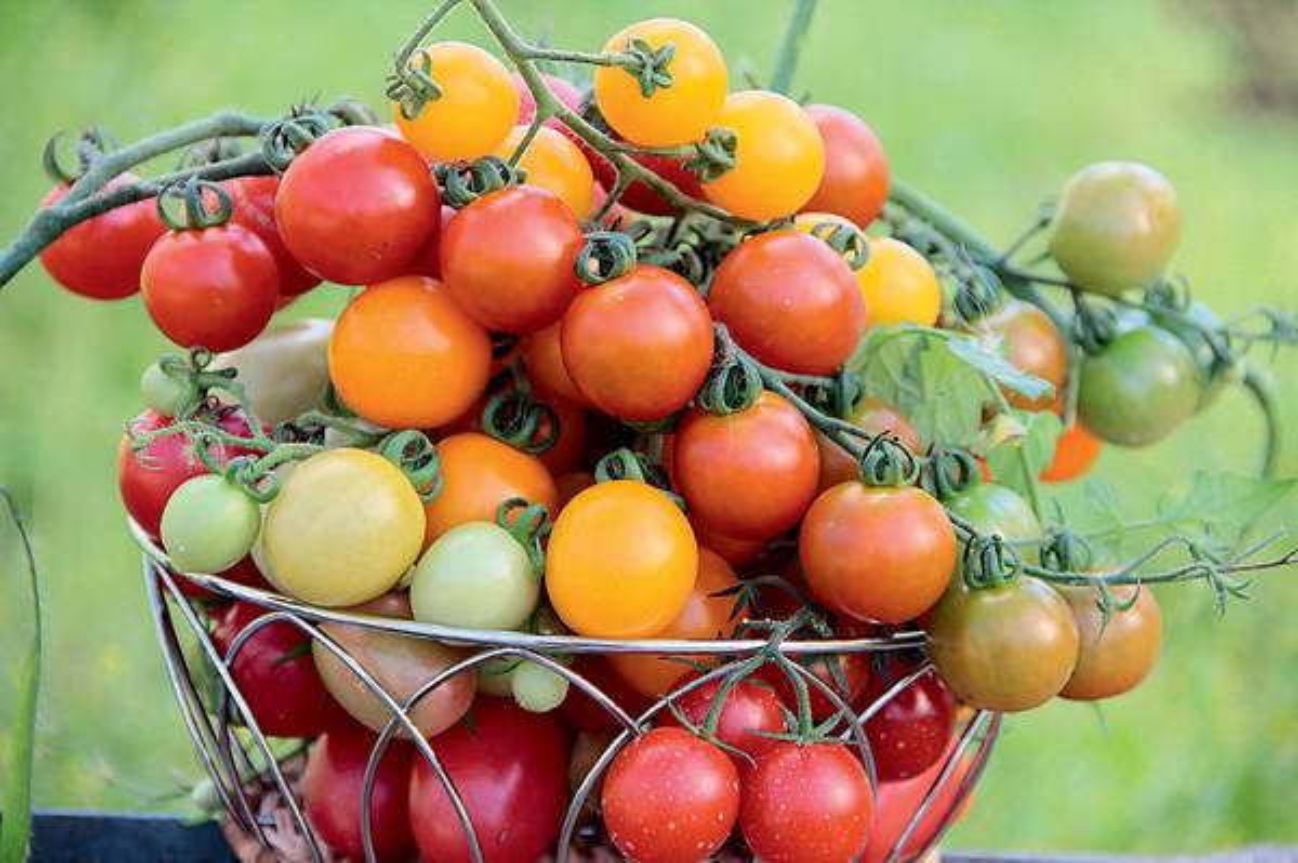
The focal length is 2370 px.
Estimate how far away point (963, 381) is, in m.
0.476
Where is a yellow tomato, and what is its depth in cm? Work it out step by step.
Location: (342, 528)
Endpoints: (273, 582), (407, 481)
Size in the image = sqrt((407 - 273)^2 + (582 - 481)^2) = 168 px
Physical size: about 3.0 cm
Distance = focal length * physical size / size in the image = 2370 * 3.0 / 168 = 42.3 cm
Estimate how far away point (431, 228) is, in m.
0.448
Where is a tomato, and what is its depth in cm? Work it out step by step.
Location: (358, 206)
Endpoints: (275, 213), (440, 200)
Size in the image = sqrt((440 - 275)^2 + (213 - 200)^2) = 166 px
Physical size: about 3.1 cm
Distance = focal length * physical size / size in the image = 2370 * 3.1 / 166 = 44.3 cm
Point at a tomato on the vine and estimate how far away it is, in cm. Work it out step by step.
Location: (639, 344)
Endpoints: (587, 399), (693, 286)
Size in the image = sqrt((693 - 587)^2 + (399 - 286)^2) = 155 px
Physical size: about 2.8 cm
Distance = focal length * physical size / size in the image = 2370 * 2.8 / 155 = 42.8 cm
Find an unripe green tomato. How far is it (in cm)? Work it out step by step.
Location: (1115, 228)
Endpoints: (1074, 282), (1158, 174)
Size in the image = sqrt((1158 - 1074)^2 + (282 - 174)^2) = 137 px
Physical size: about 3.1 cm
Distance = focal length * physical size / size in the image = 2370 * 3.1 / 137 = 53.6 cm
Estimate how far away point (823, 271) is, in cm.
44.5
